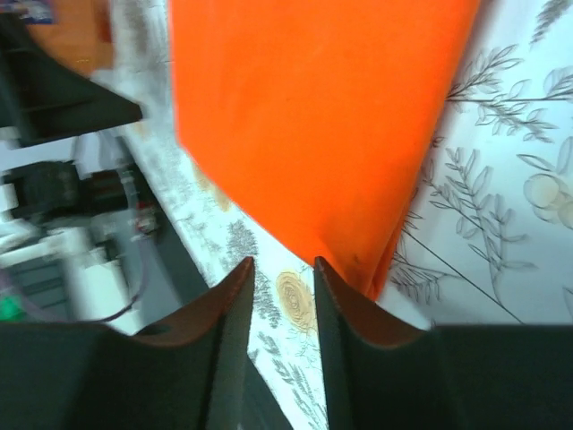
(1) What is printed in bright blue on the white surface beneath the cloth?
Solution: The print isn't bright blue; it's grey and beige leafy sprigs and round shapes
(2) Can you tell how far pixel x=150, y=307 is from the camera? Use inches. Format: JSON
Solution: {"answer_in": 26.1}
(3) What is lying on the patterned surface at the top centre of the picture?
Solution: A folded orange cloth
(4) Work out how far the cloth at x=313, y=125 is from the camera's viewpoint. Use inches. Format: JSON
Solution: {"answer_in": 6.3}
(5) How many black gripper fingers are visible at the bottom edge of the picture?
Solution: Two
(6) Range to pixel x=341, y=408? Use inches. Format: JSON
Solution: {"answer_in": 2.6}
